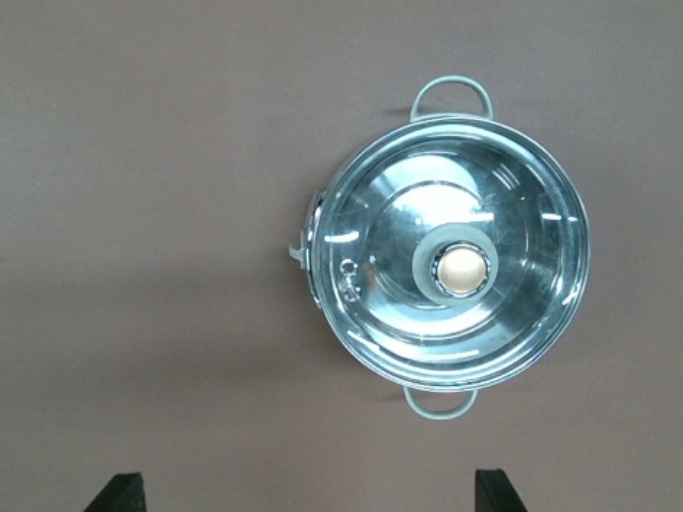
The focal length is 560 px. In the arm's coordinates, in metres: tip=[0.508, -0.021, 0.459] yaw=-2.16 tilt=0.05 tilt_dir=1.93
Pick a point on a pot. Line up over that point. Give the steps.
Pot: at (442, 252)
Spot straight below the gripper: (343, 282)
Error right in the picture ~ 0.079 m
Error up in the picture ~ 0.035 m
Picture right, in the arm's axes = (cos(yaw), sin(yaw)) = (cos(-2.16), sin(-2.16)) = (-0.556, -0.831)
Picture up, in the arm's axes = (-sin(yaw), cos(yaw)) = (0.831, -0.556)
Move = error right * picture right + error up * picture up = 0.079 * (-0.556, -0.831) + 0.035 * (0.831, -0.556) = (-0.015, -0.085) m
New position = tip + move = (0.508, -0.021) + (-0.015, -0.085) = (0.493, -0.106) m
Length of the move = sqrt((-0.015)**2 + (-0.085)**2) = 0.086 m
Lined up before moving (within 0.02 m)? 0.086 >= 0.02, so no
